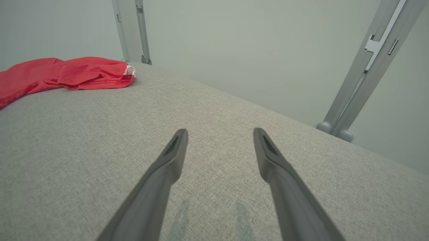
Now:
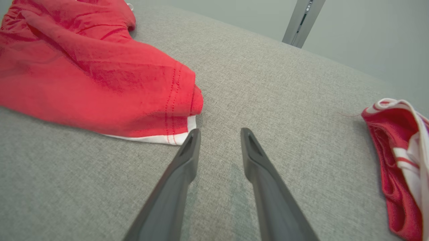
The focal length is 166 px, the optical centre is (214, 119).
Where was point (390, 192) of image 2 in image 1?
out of view
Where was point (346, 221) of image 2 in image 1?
out of view
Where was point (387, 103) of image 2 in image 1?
out of view
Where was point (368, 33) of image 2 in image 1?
out of view
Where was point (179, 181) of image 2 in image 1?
on the gripper
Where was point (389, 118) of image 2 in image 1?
out of view
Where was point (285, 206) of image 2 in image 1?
on the gripper
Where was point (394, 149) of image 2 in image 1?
out of view
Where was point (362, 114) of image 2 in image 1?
out of view
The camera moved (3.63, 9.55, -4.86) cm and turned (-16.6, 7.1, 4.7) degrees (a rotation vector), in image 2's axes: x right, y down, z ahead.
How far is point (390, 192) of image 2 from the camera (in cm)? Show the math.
Same point in image 1: out of view, so can't triangulate
Depth by eye ≈ 11.8 cm
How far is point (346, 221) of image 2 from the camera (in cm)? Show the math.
Same point in image 1: out of view, so can't triangulate
Depth by eye ≈ 11.0 cm
